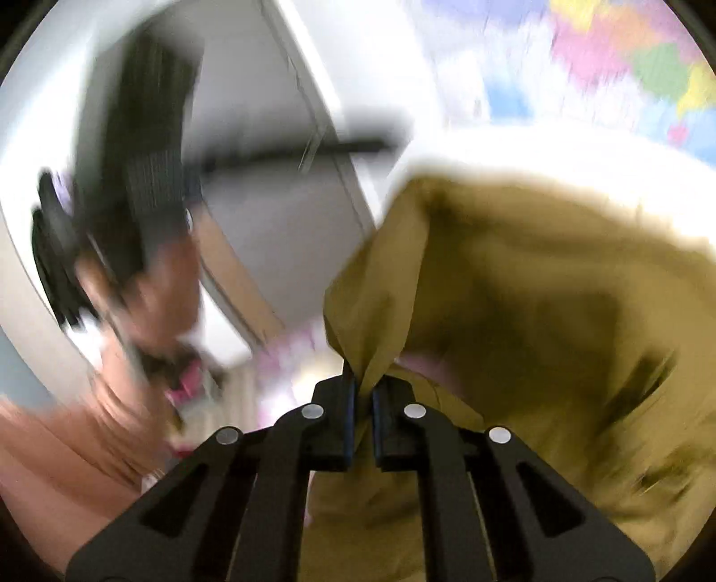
Q1. Order the surface at (534,130) and the surface at (328,245) by distance to the camera: which is closest? Answer in a sentence.
A1. The closer one is the surface at (534,130).

Q2. Order the surface at (579,173) and the surface at (352,107) by distance to the camera: which is closest? Answer in a sentence.
A2. The closer one is the surface at (579,173).

Q3. Order the surface at (456,73) and the surface at (341,205) by distance to the camera: which is closest? Answer in a sentence.
A3. The closer one is the surface at (456,73).

Q4. What depth does the camera see the surface at (437,74) at? Tell me briefly.
A4. 0.395 meters from the camera.

Q5. How far is the surface at (341,205) from the surface at (579,173)? Tell me briefly.
A5. approx 1.145 meters

